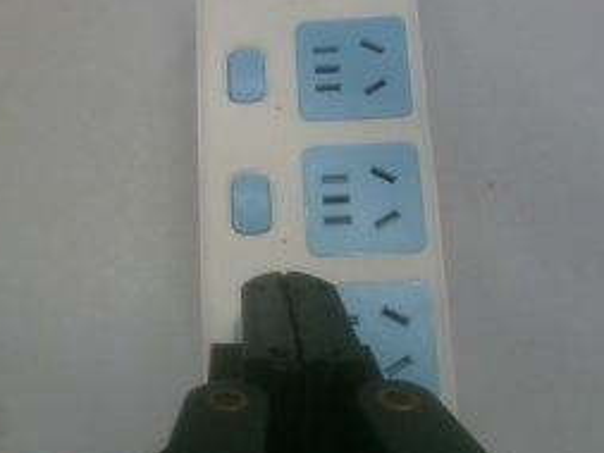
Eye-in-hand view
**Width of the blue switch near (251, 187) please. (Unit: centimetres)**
1 cm

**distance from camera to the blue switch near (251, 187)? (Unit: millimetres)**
154 mm

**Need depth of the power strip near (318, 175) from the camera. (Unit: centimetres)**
15 cm

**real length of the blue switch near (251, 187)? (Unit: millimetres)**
18 mm

